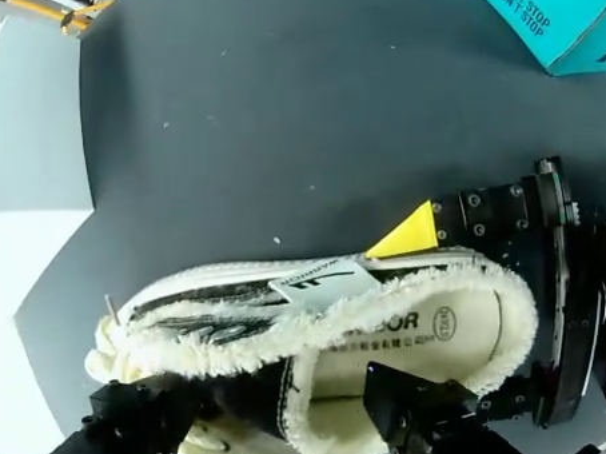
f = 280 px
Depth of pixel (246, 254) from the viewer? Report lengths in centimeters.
Pixel (246, 254) sits about 17 centimeters away.
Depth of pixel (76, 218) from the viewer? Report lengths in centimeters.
Pixel (76, 218) sits about 20 centimeters away.
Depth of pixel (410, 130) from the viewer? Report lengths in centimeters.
Pixel (410, 130) sits about 15 centimeters away.
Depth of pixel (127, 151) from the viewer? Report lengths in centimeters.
Pixel (127, 151) sits about 20 centimeters away.
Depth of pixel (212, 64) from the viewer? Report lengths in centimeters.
Pixel (212, 64) sits about 18 centimeters away.
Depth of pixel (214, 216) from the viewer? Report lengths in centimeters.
Pixel (214, 216) sits about 18 centimeters away.
